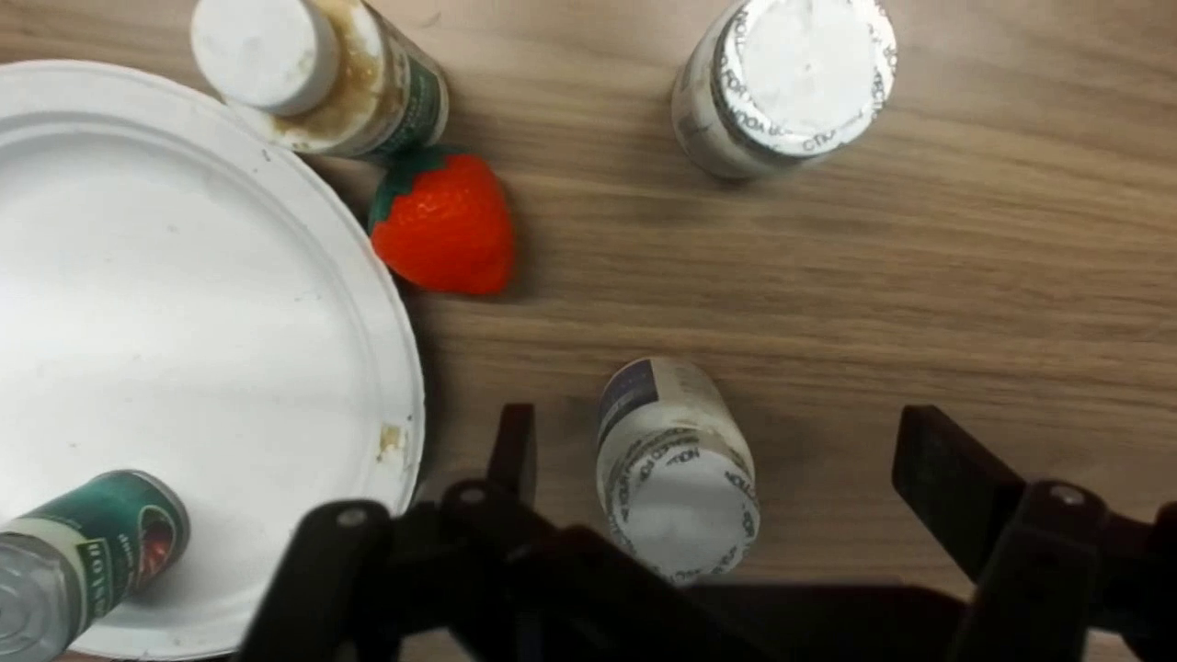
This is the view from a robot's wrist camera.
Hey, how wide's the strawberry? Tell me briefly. roughly 44mm
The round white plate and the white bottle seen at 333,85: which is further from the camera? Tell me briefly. Probably the round white plate.
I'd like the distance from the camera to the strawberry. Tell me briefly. It's 201mm away.
